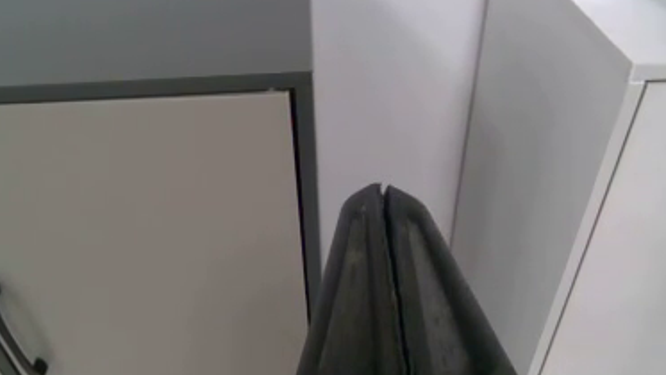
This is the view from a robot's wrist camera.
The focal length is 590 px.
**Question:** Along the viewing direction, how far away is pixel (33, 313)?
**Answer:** Approximately 46.8 centimetres.

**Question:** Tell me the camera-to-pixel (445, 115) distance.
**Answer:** Approximately 70.6 centimetres.

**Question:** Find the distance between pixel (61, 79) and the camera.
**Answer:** Approximately 39.3 centimetres.

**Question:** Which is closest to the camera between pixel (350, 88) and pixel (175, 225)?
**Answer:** Pixel (175, 225).

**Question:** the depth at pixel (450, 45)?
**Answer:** Approximately 65.7 centimetres.

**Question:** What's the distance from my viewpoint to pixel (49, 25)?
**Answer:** Approximately 46.7 centimetres.

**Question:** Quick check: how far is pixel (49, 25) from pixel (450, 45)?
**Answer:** Approximately 40.2 centimetres.

